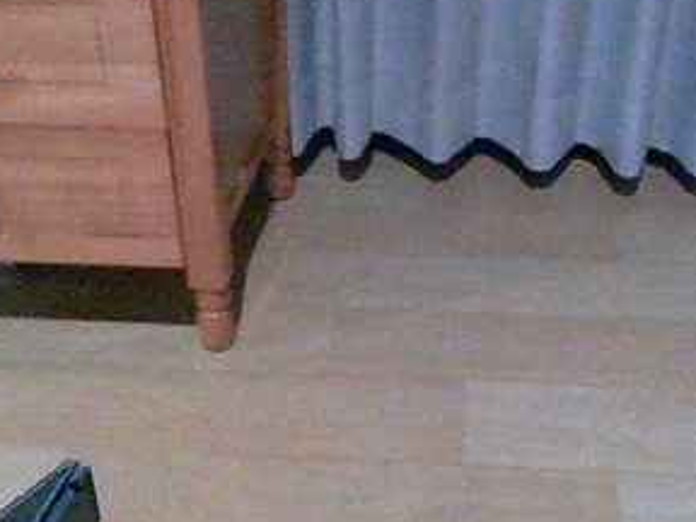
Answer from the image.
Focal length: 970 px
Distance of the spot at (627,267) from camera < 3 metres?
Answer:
Yes
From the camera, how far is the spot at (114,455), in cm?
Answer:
The estimated depth of the spot at (114,455) from the camera is 90.1 centimetres.
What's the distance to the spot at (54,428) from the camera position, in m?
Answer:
The distance between the lens and the spot at (54,428) is 0.939 metres.
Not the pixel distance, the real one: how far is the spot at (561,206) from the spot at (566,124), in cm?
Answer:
As the crow flies, the spot at (561,206) to the spot at (566,124) is 10.8 centimetres.
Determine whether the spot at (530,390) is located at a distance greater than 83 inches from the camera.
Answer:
No
